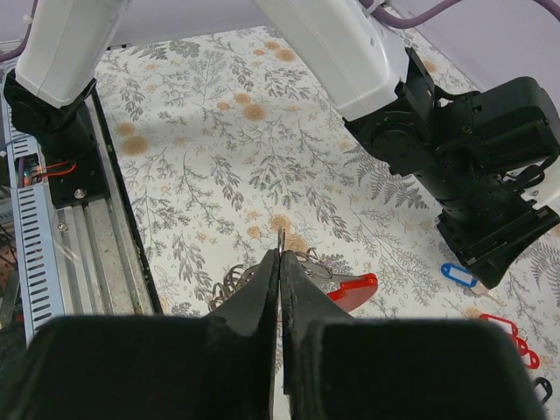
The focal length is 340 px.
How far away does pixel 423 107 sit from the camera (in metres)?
0.274

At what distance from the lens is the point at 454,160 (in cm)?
29.5

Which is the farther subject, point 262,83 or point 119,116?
point 262,83

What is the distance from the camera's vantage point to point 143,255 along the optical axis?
1.465 ft

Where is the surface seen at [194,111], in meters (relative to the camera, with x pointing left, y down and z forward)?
(0.149, -0.172, 0.576)

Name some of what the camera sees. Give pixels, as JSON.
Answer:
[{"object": "keyring", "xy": [281, 238]}, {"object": "red tag", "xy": [352, 290]}]

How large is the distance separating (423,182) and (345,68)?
0.472ft

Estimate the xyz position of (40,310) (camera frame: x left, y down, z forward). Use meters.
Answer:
(0.277, 0.110, 0.387)

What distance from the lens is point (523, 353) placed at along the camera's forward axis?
1.361 ft

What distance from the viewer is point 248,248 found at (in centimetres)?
45.5

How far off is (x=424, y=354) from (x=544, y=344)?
531 mm

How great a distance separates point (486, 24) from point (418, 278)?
0.556 meters

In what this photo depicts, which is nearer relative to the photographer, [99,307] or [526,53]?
[99,307]

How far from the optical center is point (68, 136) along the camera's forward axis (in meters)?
0.450

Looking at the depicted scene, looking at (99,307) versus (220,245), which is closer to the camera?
(99,307)

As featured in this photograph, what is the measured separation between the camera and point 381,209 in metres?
0.511

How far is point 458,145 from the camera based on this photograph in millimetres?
282

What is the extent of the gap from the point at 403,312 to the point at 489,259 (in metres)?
0.124
